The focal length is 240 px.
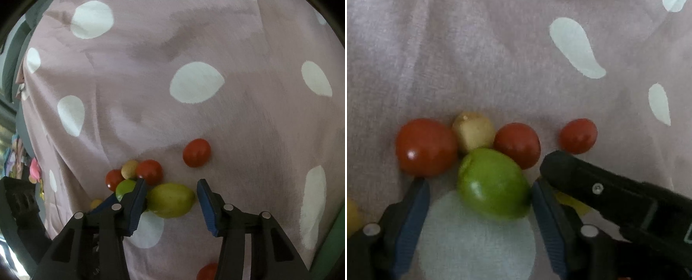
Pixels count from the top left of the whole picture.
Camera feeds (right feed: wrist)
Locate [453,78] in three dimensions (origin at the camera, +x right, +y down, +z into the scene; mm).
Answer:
(-38, -36, 132)

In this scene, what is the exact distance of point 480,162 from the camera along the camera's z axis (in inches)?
4.50

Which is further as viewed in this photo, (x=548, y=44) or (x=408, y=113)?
(x=548, y=44)

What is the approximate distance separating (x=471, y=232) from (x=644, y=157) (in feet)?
0.508

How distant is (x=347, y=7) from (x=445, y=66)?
0.065 metres

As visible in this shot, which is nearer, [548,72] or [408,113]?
[408,113]

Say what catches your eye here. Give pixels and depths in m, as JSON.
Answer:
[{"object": "green fruit", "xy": [493, 183], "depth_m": 0.111}, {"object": "beige fruit", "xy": [473, 130], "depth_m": 0.126}, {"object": "pink polka-dot cloth", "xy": [483, 32], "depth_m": 0.140}, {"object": "red tomato", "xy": [426, 146], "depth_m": 0.106}]

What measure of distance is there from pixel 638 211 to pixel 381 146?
0.117m

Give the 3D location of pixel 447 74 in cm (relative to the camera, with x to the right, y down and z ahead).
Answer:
(-4.1, -3.7, 12.8)

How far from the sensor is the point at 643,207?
73mm

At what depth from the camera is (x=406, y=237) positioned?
0.258ft

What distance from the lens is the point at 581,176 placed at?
0.106 m

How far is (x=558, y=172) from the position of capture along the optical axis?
11.8 centimetres

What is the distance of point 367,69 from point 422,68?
0.100 feet

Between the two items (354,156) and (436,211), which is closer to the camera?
(354,156)

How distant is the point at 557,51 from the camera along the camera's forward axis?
18.2 centimetres

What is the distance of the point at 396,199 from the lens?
0.353 ft

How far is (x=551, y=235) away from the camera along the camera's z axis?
92 millimetres
